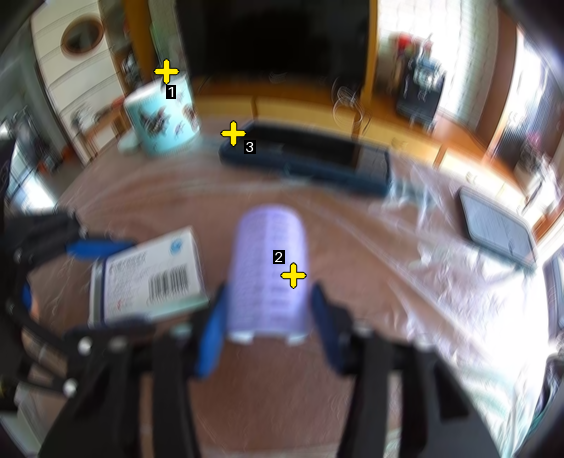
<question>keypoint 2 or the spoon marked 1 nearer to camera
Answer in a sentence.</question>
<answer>Keypoint 2 sits closer.</answer>
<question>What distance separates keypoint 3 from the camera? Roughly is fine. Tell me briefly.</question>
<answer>About 231 millimeters from the camera.</answer>
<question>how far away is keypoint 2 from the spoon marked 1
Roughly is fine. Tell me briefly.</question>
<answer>roughly 212 millimeters</answer>
